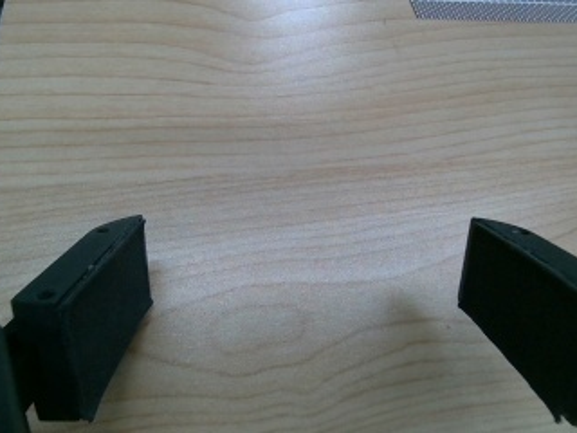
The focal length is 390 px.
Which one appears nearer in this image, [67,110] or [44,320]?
[44,320]

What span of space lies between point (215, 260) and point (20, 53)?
10.5 centimetres

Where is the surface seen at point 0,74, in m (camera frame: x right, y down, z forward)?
(-0.098, -0.048, 0.127)

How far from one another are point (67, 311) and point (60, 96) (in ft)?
0.319

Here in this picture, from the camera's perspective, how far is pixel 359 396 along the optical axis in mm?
99

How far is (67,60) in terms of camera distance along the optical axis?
0.441 ft

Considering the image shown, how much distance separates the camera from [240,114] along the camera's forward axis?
135mm

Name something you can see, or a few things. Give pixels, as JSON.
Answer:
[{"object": "placemat", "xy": [520, 8]}]

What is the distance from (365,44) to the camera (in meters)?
0.162

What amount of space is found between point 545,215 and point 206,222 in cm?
11.3

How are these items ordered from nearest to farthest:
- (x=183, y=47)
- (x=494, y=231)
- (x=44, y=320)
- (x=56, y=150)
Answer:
(x=44, y=320) < (x=494, y=231) < (x=56, y=150) < (x=183, y=47)

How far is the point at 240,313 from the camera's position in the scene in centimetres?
10.4

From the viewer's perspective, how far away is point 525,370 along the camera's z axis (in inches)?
3.07

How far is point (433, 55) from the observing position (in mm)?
165

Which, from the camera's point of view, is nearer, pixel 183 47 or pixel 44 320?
pixel 44 320

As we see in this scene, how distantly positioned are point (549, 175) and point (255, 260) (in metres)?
0.111

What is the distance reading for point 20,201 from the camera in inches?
4.26

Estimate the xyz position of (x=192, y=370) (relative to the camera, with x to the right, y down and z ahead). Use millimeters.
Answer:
(-24, 38, 96)
